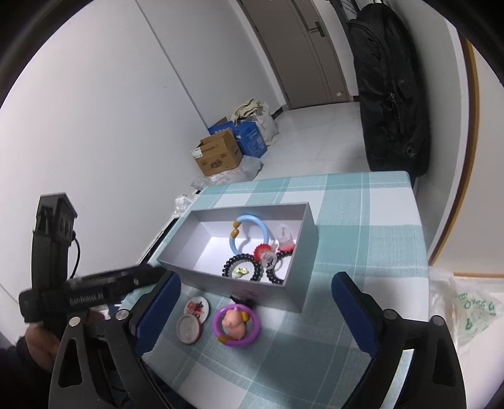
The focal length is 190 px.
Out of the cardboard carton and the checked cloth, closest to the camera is the checked cloth.
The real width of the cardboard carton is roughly 30.2 cm.
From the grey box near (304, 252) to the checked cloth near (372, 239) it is 9.2 cm.
